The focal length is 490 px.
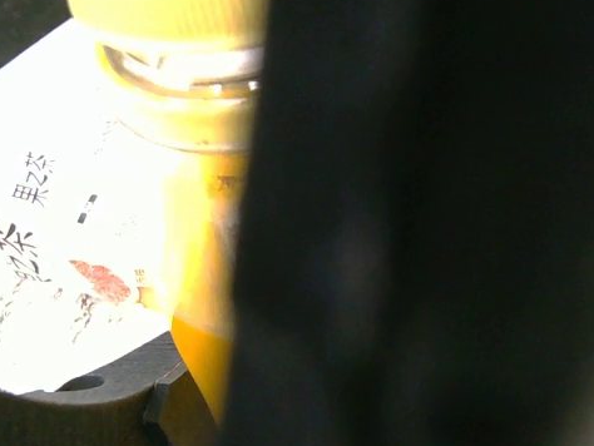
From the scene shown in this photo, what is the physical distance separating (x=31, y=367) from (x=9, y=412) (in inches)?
13.26

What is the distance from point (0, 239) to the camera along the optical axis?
1.033 feet

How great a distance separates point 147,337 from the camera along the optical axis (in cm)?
36.2

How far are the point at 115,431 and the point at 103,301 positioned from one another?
13.07 inches

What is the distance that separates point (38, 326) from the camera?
349 millimetres

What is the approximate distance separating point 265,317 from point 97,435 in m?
0.02

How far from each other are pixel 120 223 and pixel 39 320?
0.10 m

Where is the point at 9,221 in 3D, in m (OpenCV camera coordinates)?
(-0.173, -0.001, 0.311)

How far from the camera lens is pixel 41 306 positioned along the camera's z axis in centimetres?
35.7

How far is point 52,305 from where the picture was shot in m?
0.36

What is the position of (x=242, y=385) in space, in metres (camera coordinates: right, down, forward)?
(-0.006, 0.019, 0.058)

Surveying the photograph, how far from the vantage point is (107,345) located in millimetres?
354

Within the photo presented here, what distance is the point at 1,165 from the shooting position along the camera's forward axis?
1.058ft

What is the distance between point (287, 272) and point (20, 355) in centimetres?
34.6

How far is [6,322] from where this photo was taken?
34.5cm

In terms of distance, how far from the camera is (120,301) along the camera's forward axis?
14.01 inches

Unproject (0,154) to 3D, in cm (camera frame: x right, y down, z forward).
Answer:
(-18.8, -4.3, 32.7)
